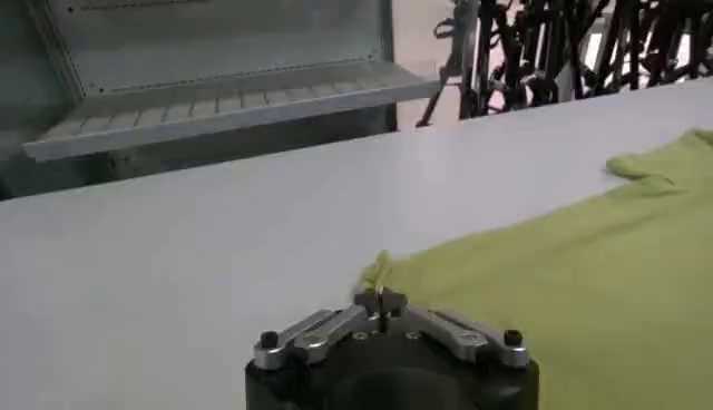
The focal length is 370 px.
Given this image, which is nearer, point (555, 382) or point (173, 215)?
point (555, 382)

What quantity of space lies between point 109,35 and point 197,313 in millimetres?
1067

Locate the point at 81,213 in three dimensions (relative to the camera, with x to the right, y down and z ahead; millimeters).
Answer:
(-259, 4, 341)

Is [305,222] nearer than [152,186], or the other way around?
[305,222]

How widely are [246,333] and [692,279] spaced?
272mm

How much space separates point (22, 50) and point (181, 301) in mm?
966

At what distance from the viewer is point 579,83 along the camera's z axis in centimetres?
131.6

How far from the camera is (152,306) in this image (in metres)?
0.233

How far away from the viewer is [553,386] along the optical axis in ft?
0.566

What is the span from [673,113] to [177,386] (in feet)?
2.019

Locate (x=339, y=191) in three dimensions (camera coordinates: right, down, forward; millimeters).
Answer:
(-18, -17, 349)

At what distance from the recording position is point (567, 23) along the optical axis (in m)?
1.216

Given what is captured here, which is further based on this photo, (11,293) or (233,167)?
(233,167)

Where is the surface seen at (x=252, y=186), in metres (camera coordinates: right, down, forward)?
(-0.105, -0.023, 0.366)

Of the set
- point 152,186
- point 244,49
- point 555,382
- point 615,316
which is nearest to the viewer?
point 555,382

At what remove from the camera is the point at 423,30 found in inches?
48.38

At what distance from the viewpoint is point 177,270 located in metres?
0.263

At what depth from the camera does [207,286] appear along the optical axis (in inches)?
9.69

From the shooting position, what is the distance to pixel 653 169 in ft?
1.136

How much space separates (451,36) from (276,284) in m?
1.201

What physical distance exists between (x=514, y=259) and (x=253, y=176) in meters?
0.264

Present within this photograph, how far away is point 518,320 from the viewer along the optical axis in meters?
0.206

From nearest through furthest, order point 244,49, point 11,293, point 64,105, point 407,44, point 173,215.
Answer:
point 11,293 → point 173,215 → point 64,105 → point 244,49 → point 407,44
